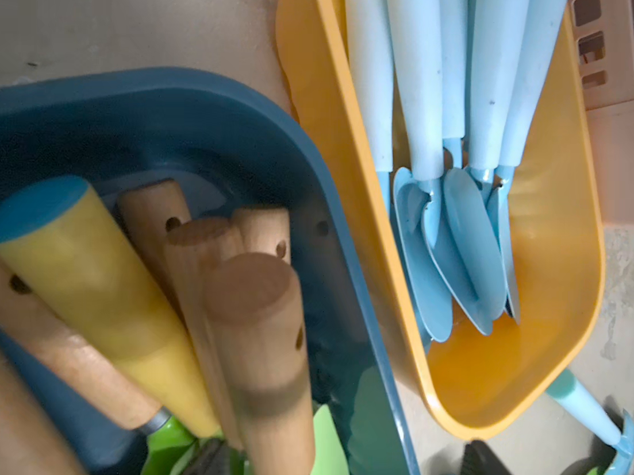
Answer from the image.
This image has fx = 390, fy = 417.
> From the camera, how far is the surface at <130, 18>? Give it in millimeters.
roughly 164 mm
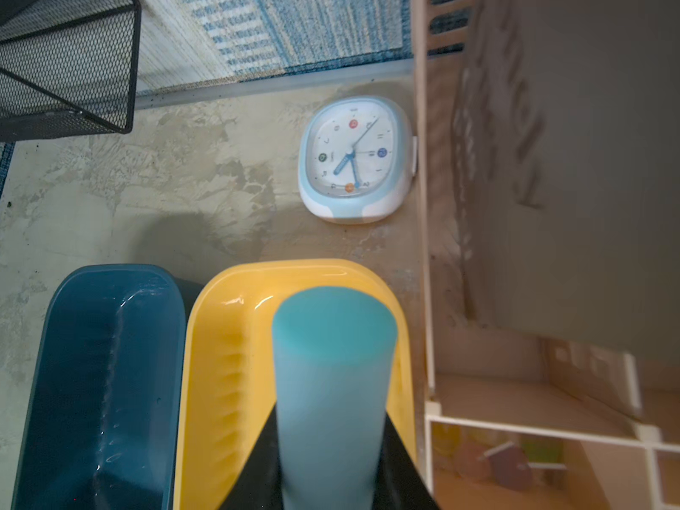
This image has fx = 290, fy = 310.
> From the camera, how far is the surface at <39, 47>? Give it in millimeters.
roughly 318 mm
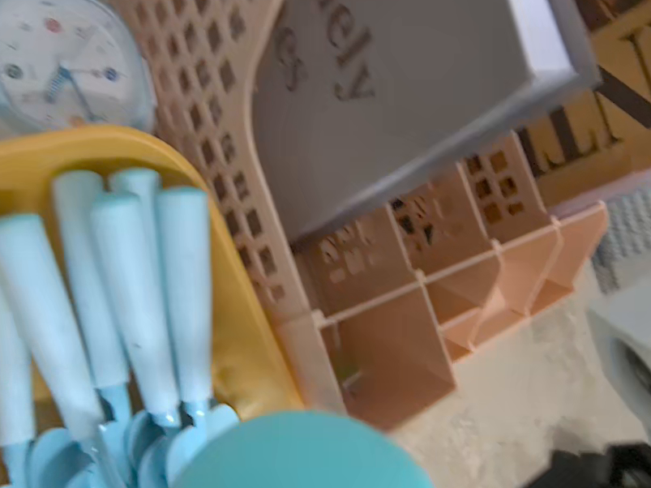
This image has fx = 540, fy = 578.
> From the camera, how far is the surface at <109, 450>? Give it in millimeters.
roughly 240 mm
